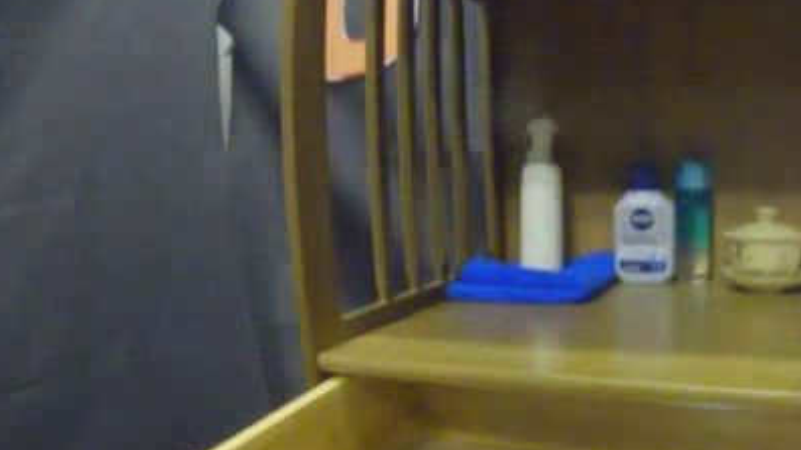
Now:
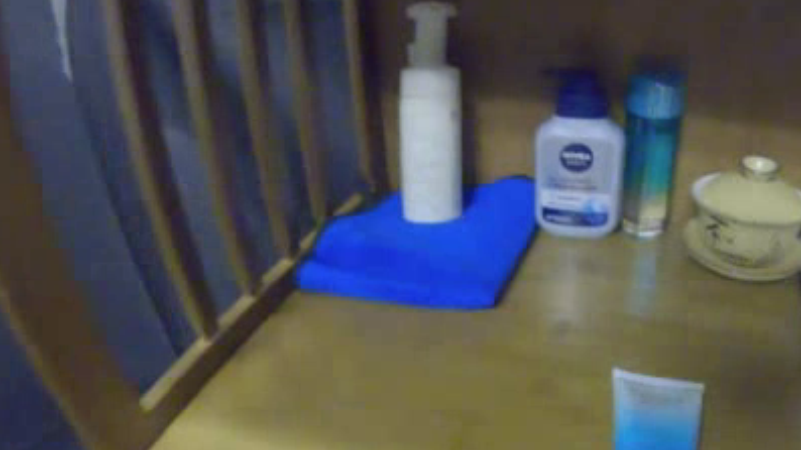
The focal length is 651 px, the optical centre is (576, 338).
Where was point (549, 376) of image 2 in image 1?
[625, 321]
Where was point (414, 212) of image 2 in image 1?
[529, 263]
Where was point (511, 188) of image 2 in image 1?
[598, 256]
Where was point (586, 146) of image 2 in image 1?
[647, 210]
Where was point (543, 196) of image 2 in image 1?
[620, 252]
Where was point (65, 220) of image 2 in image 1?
[213, 324]
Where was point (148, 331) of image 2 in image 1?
hidden
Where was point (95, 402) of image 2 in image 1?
[315, 292]
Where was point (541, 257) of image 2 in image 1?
[621, 292]
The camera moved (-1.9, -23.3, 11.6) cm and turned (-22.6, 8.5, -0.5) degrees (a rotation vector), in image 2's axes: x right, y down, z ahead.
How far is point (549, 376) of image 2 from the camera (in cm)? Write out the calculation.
Same point in image 1: (625, 321)
Lens distortion: small
Corrected for the turn = (625, 321) rotated by (22.6, -8.5, 0.5) degrees = (528, 46)
Disparity in y = 46 − 376 = -330 px
Pixels from centre = 46 − 338 = -292 px
Depth = (focal length × move down − pixels from centre × move ahead) ÷ disparity = (651 × (-23.3) − (-292) × 11.6) ÷ (-330) = (-15168.3 − (-3387.2)) ÷ (-330) = -11781.1 ÷ (-330) = 35.7 cm
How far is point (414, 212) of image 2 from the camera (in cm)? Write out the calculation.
Same point in image 1: (529, 263)
Lens distortion: too large to triangulate
Estimated depth ≈ 45.8 cm
